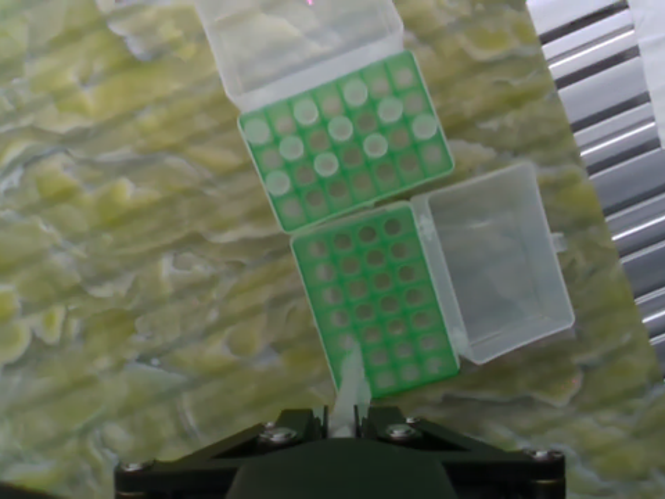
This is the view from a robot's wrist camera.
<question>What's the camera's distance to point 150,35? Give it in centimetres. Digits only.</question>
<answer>53</answer>
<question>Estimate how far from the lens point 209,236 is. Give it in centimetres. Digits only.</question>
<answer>55</answer>
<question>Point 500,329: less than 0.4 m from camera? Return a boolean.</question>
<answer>false</answer>
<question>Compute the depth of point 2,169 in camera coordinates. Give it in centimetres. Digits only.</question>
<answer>55</answer>
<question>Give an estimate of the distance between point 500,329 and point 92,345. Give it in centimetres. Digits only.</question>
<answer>36</answer>
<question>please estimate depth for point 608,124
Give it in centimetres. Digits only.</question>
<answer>53</answer>
